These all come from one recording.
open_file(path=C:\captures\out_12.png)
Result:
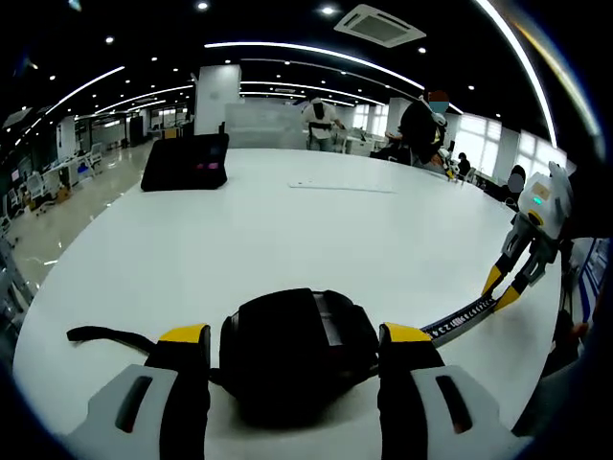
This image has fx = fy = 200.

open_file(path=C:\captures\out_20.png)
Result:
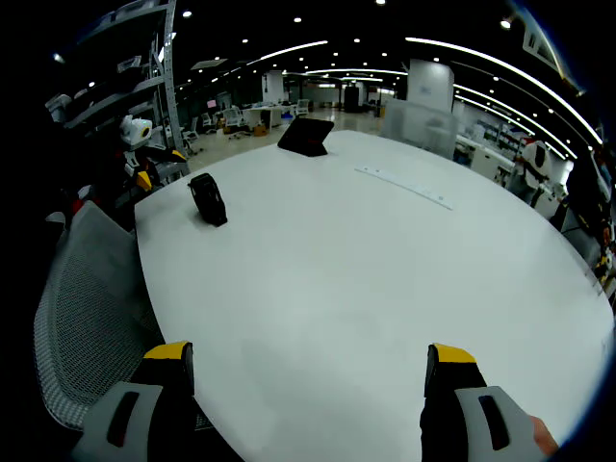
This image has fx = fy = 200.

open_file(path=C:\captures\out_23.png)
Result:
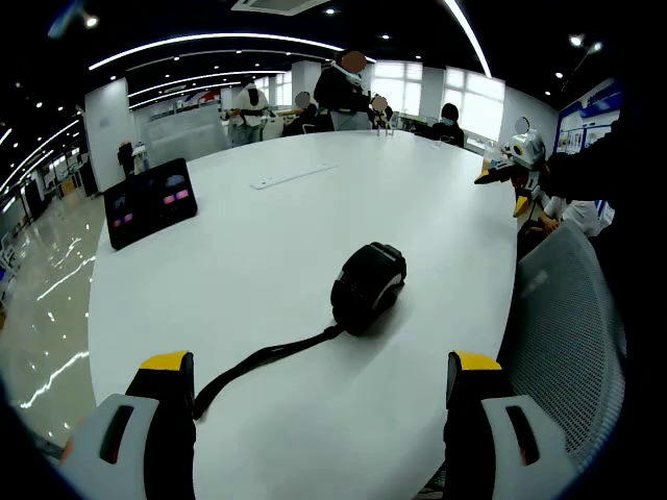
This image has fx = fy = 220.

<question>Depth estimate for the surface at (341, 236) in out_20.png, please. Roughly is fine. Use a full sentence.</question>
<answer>The surface at (341, 236) in out_20.png is at a depth of 0.3 m.</answer>
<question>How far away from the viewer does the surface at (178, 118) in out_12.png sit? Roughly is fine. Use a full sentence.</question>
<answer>The camera's distance to the surface at (178, 118) in out_12.png comes out to 4.1 m.</answer>
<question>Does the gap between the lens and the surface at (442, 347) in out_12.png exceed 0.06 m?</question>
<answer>yes</answer>
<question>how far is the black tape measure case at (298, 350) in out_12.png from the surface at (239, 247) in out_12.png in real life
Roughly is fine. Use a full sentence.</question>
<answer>distance from the surface at (239, 247) in out_12.png to the black tape measure case at (298, 350) in out_12.png is roughly 0.2 m</answer>
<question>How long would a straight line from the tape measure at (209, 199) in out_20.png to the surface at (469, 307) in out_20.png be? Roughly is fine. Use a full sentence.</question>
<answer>From the tape measure at (209, 199) in out_20.png to the surface at (469, 307) in out_20.png it is 0.5 m.</answer>
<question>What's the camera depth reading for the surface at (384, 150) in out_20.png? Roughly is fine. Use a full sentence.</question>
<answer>The surface at (384, 150) in out_20.png lies at roughly 0.7 m from the camera.</answer>
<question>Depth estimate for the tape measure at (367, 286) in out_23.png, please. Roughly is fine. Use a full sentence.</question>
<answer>The z-distance from the camera to the tape measure at (367, 286) in out_23.png is 0.2 m.</answer>
